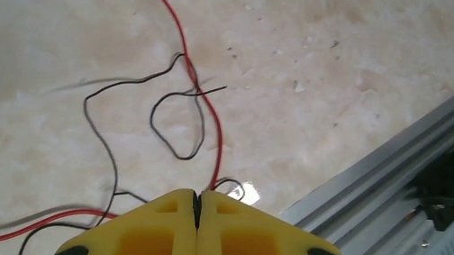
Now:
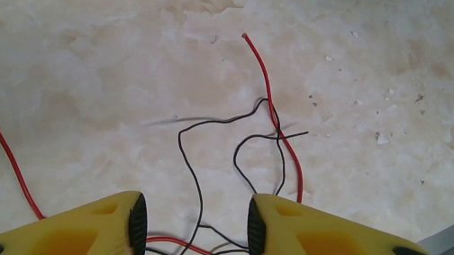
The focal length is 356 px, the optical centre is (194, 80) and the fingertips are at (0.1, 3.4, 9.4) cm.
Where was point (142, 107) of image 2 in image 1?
[42, 72]
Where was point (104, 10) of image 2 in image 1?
out of view
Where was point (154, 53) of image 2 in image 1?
[52, 9]
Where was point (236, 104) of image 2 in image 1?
[151, 61]
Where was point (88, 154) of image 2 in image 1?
out of view
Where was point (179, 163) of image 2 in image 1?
[89, 131]
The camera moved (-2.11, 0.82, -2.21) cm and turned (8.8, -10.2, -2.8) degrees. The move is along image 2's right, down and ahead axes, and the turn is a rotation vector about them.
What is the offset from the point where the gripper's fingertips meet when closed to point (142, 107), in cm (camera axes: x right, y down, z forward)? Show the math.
In image 1: (42, 72)
Lens distortion: small
Without the rotation = (42, 72) rotated by (-8.8, 10.2, 2.8) degrees = (111, 120)
Disparity in x = 111 - 142 = -31 px
Pixels from centre = 111 - 194 = -83 px
Depth = (focal length * move right - pixels from centre * move ahead) / disparity = (356 * (-2.11) - (-83) * (-2.21)) / (-31) = (-751.16 - 183.43) / (-31) = -934.59 / (-31) = 30.1 cm
Right of the camera = (x - centre x) * depth / focal length = (142 - 194) * 30.1 / 356 = -4.4 cm
Down from the camera = (y - centre y) * depth / focal length = (107 - 80) * 30.1 / 356 = 2.3 cm
Offset = (right, down, depth) - fingertips = (-4.4, 2.3, 30.1) - (0.1, 3.4, 9.4) = (-4.5, -1.1, 20.7) cm
Between the fingers? no
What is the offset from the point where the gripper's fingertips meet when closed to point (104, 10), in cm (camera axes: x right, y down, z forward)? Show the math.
In image 1: out of view, so can't triangulate
Depth ≈ 31.1 cm
Right of the camera = (x - centre x) * depth / focal length = (104 - 194) * 31.1 / 356 = -7.9 cm
Down from the camera = (y - centre y) * depth / focal length = (10 - 80) * 31.1 / 356 = -6.1 cm
Offset = (right, down, depth) - fingertips = (-7.9, -6.1, 31.1) - (0.1, 3.4, 9.4) = (-8.0, -9.5, 21.7) cm
Between the fingers? no
